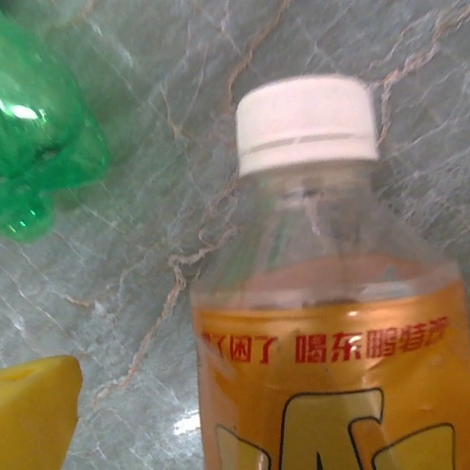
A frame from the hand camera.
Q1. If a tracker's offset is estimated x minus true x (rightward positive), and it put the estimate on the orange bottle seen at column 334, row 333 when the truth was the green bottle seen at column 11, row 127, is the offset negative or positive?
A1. positive

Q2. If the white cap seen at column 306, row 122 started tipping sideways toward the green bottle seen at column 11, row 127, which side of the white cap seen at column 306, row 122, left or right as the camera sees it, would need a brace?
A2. left

